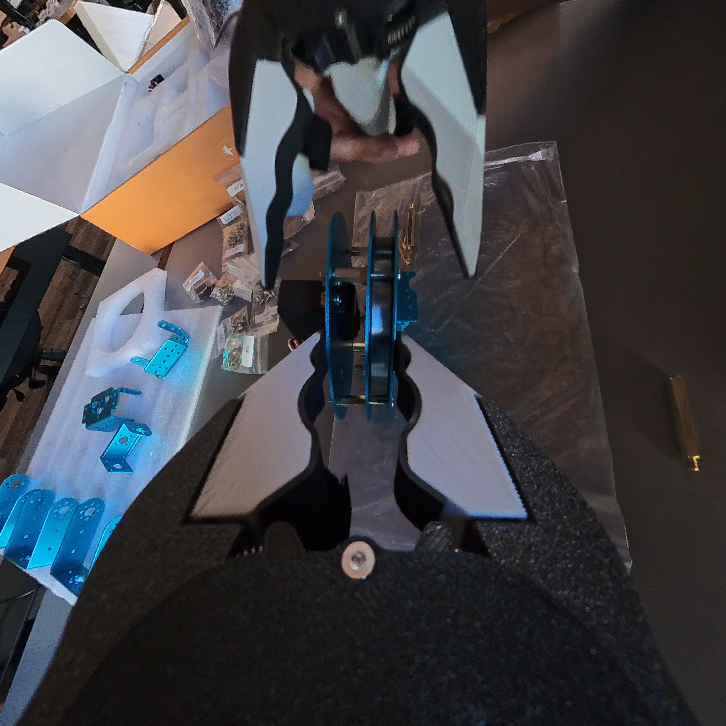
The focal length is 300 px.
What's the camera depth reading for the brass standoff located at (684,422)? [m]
0.157 m
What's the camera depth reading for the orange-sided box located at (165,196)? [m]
0.372 m
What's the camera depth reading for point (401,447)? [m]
0.078 m
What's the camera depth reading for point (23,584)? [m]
0.336 m
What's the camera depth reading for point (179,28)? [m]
0.467 m
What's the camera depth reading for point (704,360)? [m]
0.163 m
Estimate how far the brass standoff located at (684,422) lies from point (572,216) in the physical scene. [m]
0.148 m
